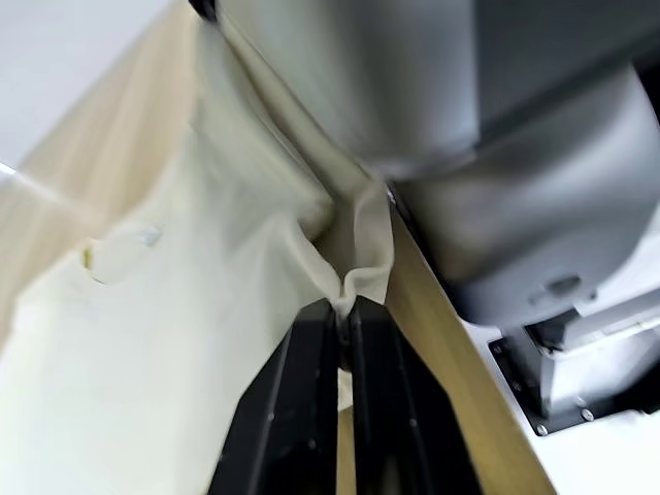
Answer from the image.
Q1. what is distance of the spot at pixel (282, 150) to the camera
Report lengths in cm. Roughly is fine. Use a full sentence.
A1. Seen from the camera, the spot at pixel (282, 150) lies at a depth of 13 centimeters.

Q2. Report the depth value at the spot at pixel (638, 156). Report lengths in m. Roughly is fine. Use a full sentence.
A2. In this image, the depth of the spot at pixel (638, 156) is roughly 0.09 meters.

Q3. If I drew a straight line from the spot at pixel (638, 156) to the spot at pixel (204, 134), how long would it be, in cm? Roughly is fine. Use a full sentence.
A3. In the real scene, the spot at pixel (638, 156) and the spot at pixel (204, 134) are separated by 17 centimeters, point to point.

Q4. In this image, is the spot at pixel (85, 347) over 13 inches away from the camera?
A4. No.

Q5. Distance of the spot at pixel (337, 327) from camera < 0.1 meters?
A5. Yes.

